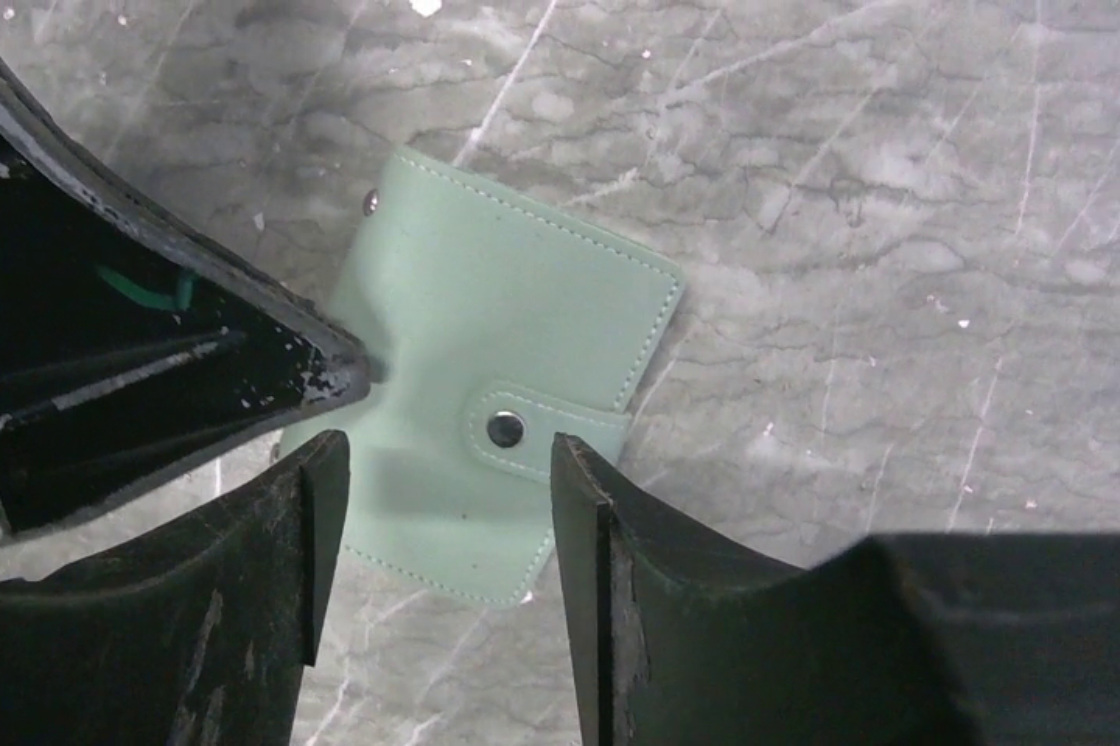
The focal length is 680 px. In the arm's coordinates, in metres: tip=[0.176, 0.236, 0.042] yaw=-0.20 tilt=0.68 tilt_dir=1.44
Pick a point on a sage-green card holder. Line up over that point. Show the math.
Sage-green card holder: pixel (504, 303)
Going straight down, the gripper lands at: (460, 412)
Offset right in the image ≈ 0.012 m
Offset up in the image ≈ 0.030 m
Image right, in the arm's axes = (cos(yaw), sin(yaw)) = (cos(-0.20), sin(-0.20)) = (0.980, -0.199)
Image up, in the arm's axes = (-sin(yaw), cos(yaw)) = (0.199, 0.980)
Move = offset right * image right + offset up * image up = 0.012 * (0.980, -0.199) + 0.030 * (0.199, 0.980) = (0.018, 0.027) m
Target = tip + move = (0.176, 0.236) + (0.018, 0.027) = (0.194, 0.263) m
Distance to move = sqrt(0.018^2 + 0.027^2) = 0.032 m
Lined up before moving (within 0.02 m)? 0.032 >= 0.02, so no
